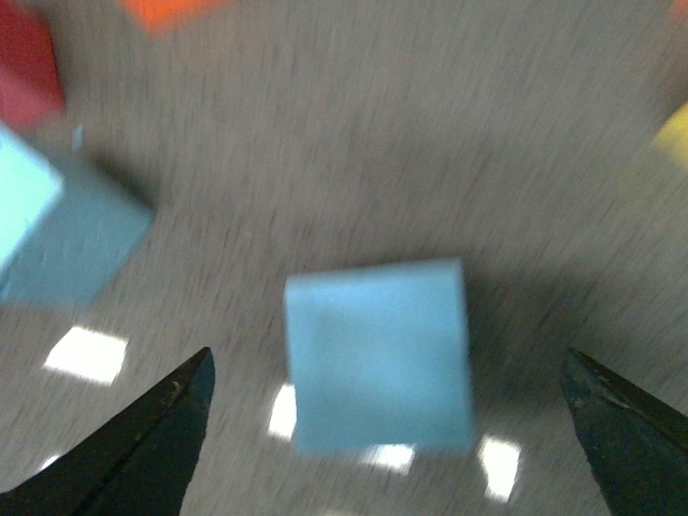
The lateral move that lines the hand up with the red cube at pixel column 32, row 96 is 17.5cm to the left.
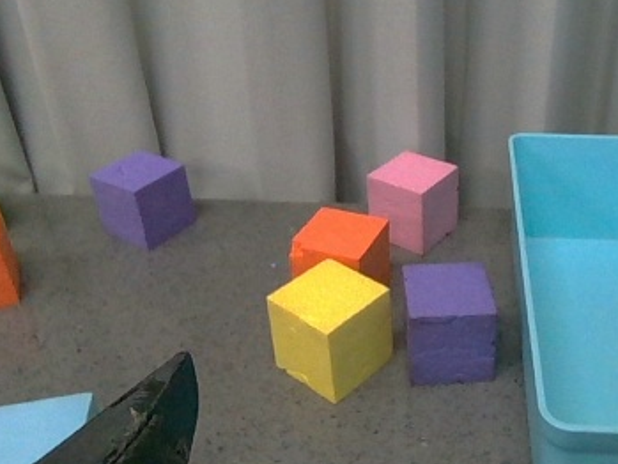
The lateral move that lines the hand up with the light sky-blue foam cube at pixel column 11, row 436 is 22.4cm to the left.
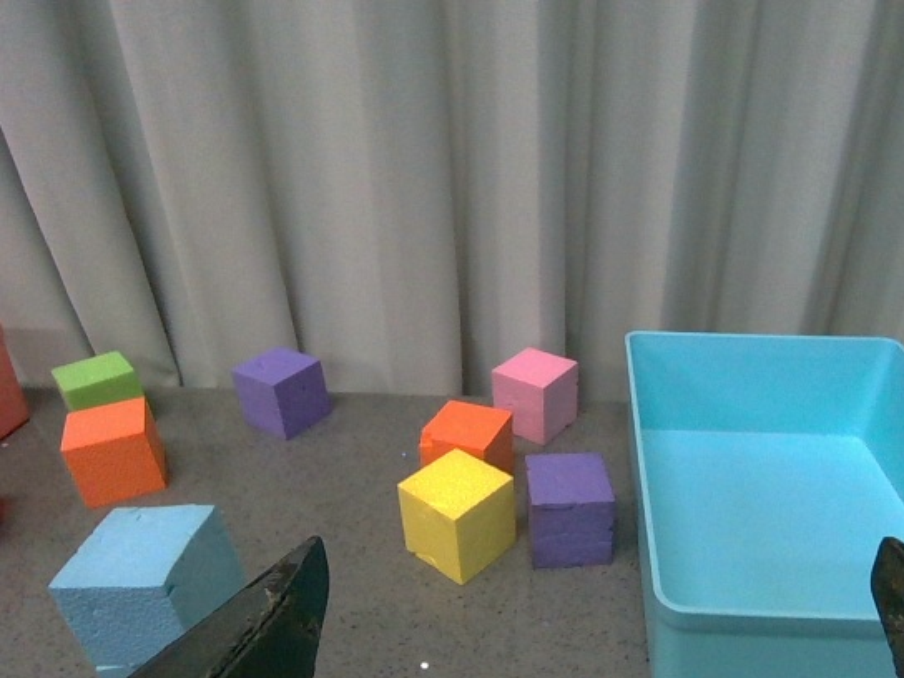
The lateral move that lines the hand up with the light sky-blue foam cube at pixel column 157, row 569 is 19.2cm to the left.
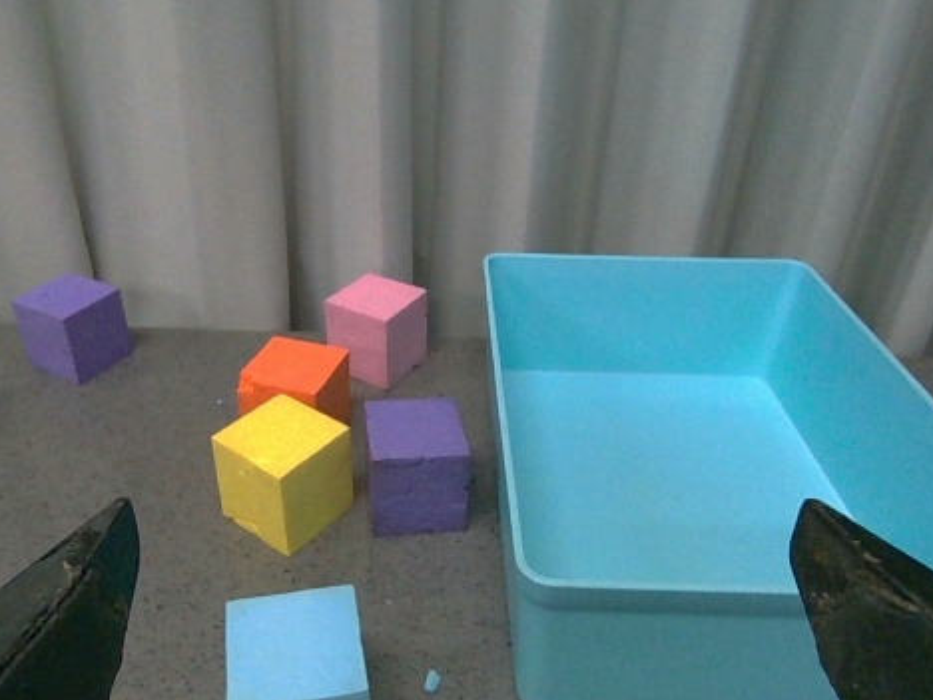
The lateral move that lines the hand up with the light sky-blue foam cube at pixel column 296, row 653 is 4.7cm to the left.
